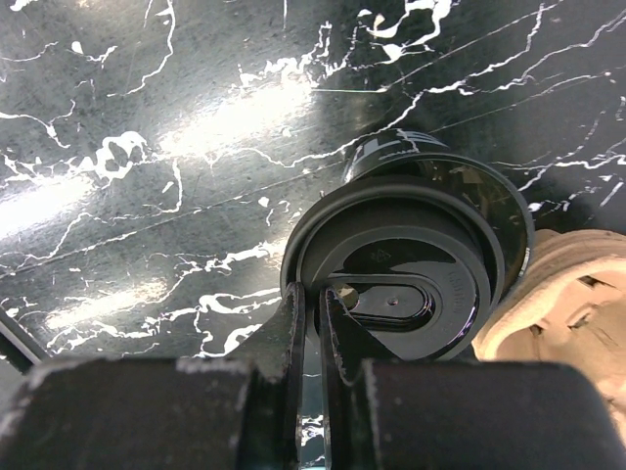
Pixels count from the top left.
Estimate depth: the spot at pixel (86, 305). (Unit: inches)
about 12.4 inches
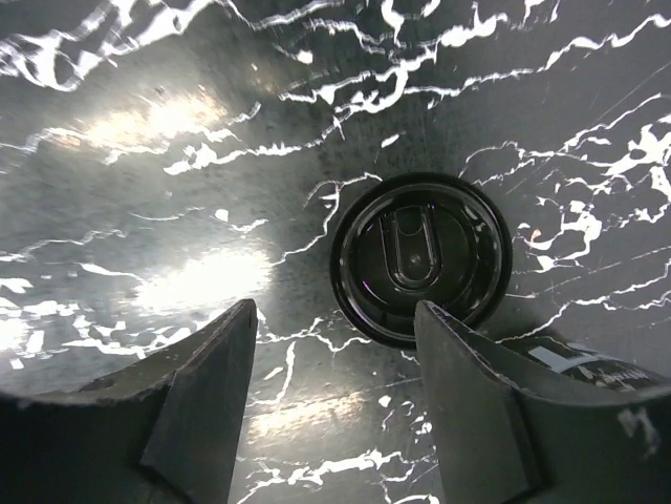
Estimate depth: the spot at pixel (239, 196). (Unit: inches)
about 8.5 inches
